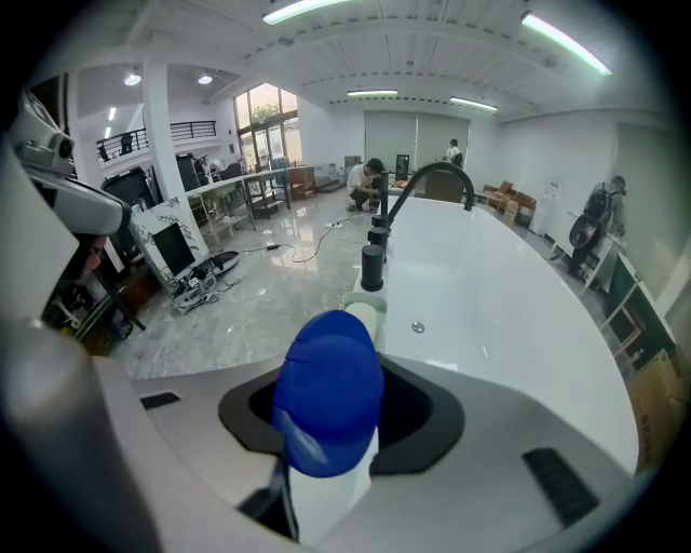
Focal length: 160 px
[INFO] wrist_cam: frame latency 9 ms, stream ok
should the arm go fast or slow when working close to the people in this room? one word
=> Slow
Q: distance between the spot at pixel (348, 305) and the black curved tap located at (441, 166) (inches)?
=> Estimated: 17.7 inches.
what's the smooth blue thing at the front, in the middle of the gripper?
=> It's a rounded blue object with a glossy, plastic-looking surface.
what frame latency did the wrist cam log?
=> 9 ms
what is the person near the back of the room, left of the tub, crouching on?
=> the shiny tiled floor
